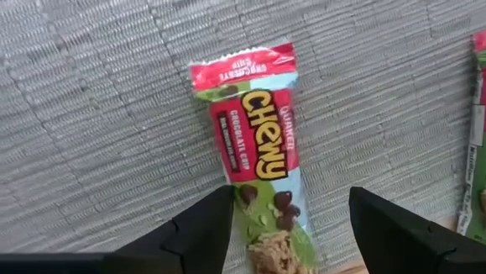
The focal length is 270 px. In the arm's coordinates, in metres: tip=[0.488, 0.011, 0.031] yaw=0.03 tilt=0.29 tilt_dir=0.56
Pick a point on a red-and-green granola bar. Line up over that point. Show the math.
Red-and-green granola bar: pixel (258, 180)
Where the gripper would land: (295, 201)
Gap right in the picture ~ -0.017 m
Gap up in the picture ~ 0.012 m
Picture right, in the arm's axes = (cos(yaw), sin(yaw)) = (cos(0.03), sin(0.03)) = (1.000, 0.030)
Picture up, in the arm's axes = (-sin(yaw), cos(yaw)) = (-0.030, 1.000)
Move = gap right * picture right + gap up * picture up = -0.017 * (1.000, 0.030) + 0.012 * (-0.030, 1.000) = (-0.017, 0.011) m
Goal = tip + move = (0.488, 0.011) + (-0.017, 0.011) = (0.471, 0.022) m
Distance to move = sqrt((-0.017)**2 + 0.011**2) = 0.02025 m
Already lined up (within 0.02 m)? 0.02025 >= 0.02, so no
